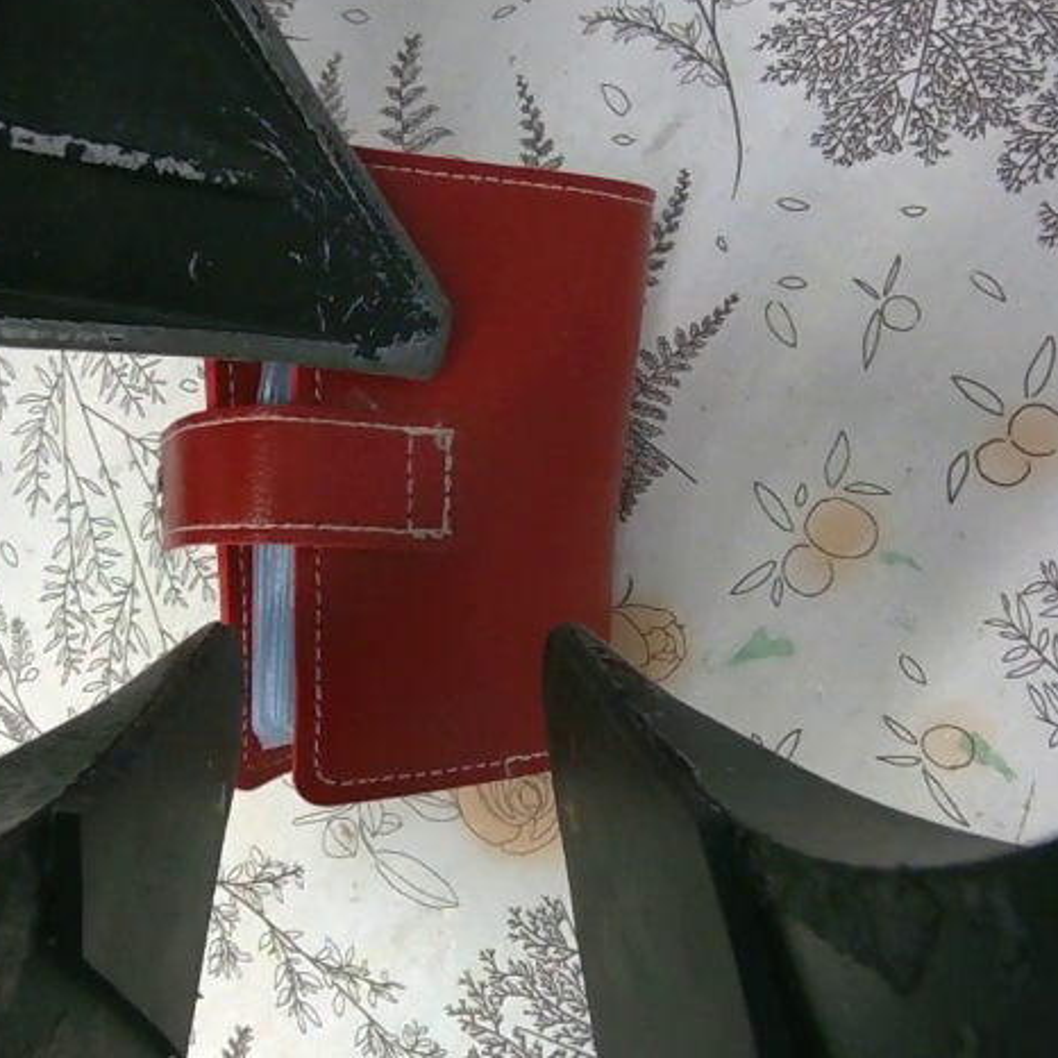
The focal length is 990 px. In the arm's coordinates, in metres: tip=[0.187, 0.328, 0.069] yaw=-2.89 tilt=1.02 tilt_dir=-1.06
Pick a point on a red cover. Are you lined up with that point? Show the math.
Red cover: pixel (437, 484)
Where the gripper would land if lowered vertically: (416, 643)
Offset right in the picture ~ 0.004 m
Offset up in the picture ~ 0.025 m
Picture right, in the arm's axes = (cos(yaw), sin(yaw)) = (cos(-2.89), sin(-2.89)) = (-0.969, -0.249)
Picture up, in the arm's axes = (-sin(yaw), cos(yaw)) = (0.249, -0.969)
Move = offset right * picture right + offset up * picture up = 0.004 * (-0.969, -0.249) + 0.025 * (0.249, -0.969) = (0.002, -0.025) m
New position = tip + move = (0.187, 0.328) + (0.002, -0.025) = (0.189, 0.303) m
Distance to move = sqrt(0.002**2 + (-0.025)**2) = 0.025 m
Lined up (within 0.02 m)? 0.025 >= 0.02, so no
